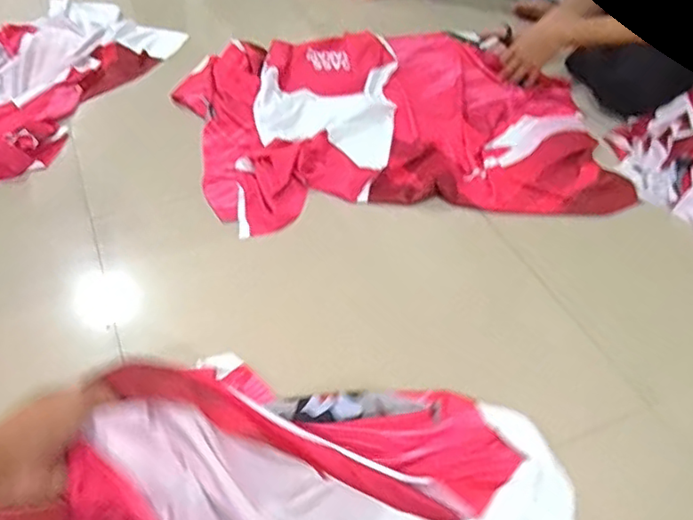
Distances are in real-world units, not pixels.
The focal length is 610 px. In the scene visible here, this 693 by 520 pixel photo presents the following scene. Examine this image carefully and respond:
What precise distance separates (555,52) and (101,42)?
3.182ft

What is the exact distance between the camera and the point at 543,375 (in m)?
0.824

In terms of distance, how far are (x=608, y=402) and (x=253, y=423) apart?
1.541 ft

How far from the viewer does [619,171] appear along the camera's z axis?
112.3cm

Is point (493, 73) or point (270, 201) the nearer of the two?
point (270, 201)

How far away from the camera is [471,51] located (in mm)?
1387

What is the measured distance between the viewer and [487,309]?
89.7cm

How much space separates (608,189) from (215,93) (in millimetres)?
766

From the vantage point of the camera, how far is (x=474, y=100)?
4.130 feet

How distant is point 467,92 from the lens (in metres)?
1.284

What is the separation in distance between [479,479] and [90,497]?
1.341 feet

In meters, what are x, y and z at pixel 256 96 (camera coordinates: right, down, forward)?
(-0.176, -0.320, 1.199)

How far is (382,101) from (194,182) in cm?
42.8

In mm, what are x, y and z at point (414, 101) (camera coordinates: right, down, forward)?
(139, -323, 1245)

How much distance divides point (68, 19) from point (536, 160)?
3.584 feet

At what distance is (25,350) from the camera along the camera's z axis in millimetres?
814

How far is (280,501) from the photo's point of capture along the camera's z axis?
61.8cm

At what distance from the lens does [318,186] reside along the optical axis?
3.402ft

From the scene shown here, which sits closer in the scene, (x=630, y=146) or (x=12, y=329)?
(x=12, y=329)

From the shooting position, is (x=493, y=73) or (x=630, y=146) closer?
(x=630, y=146)

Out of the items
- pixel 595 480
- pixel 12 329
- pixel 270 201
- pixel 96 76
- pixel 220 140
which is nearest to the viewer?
pixel 595 480

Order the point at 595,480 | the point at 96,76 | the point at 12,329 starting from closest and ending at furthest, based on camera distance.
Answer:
the point at 595,480 → the point at 12,329 → the point at 96,76

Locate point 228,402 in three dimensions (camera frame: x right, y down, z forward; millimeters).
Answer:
(-118, 142, 610)
